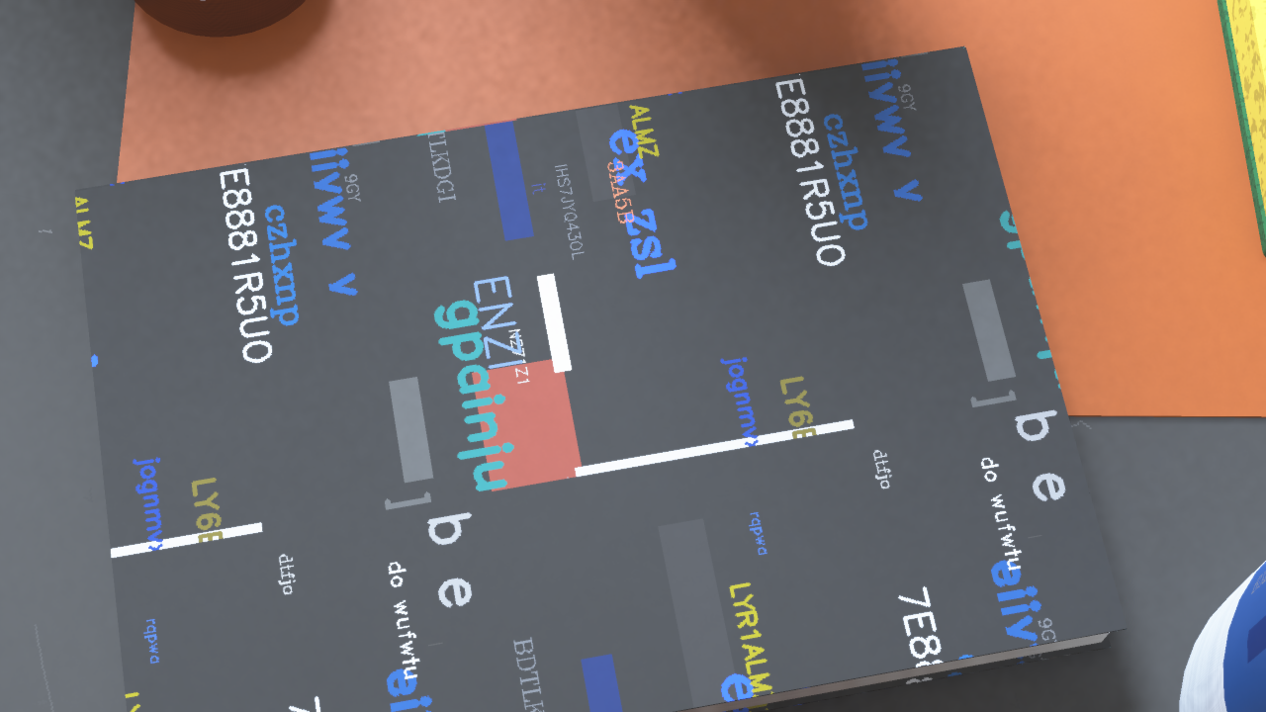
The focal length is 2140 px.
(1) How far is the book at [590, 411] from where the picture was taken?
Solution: About 20.3 in
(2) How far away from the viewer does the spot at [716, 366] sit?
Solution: About 20.5 in
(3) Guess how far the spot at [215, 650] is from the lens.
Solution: About 19.5 in
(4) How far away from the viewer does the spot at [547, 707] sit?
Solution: About 19.3 in
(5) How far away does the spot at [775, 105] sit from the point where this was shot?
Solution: About 21.6 in
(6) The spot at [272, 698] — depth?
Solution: About 19.3 in
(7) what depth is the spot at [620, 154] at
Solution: About 21.3 in
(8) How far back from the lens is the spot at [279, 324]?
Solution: About 20.6 in
